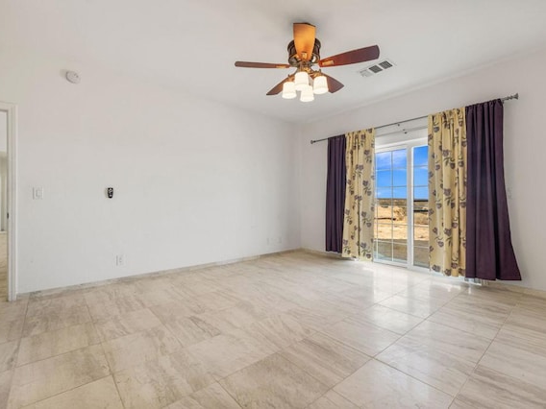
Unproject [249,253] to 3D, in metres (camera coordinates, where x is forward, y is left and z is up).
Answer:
(4.81, 0.45, -0.92)

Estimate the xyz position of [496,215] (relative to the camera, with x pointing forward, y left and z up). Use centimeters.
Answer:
(314, -266, -13)

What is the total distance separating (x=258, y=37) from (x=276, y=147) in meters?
2.73

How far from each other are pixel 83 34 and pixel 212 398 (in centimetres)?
340

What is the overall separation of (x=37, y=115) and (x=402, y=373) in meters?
4.26

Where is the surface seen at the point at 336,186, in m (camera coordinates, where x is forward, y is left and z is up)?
(4.79, -1.17, 0.33)

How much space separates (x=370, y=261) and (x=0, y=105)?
5.34m

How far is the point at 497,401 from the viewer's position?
1.43 metres

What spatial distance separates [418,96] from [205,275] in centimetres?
412

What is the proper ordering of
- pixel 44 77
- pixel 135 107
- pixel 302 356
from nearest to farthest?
pixel 302 356
pixel 44 77
pixel 135 107

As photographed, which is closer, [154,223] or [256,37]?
[256,37]

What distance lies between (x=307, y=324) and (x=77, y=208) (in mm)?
3015

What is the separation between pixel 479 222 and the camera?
319 cm

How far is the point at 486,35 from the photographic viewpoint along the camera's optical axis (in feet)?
8.71

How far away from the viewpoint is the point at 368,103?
4.36m

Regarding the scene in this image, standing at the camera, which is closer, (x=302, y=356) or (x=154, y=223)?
(x=302, y=356)

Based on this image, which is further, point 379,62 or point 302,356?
point 379,62

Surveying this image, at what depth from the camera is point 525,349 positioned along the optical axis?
1933 millimetres

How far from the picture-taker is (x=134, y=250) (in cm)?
352

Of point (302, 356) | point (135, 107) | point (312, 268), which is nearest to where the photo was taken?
point (302, 356)

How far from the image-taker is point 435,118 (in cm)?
364

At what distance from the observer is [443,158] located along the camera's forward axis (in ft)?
11.7

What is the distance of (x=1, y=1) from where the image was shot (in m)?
2.09
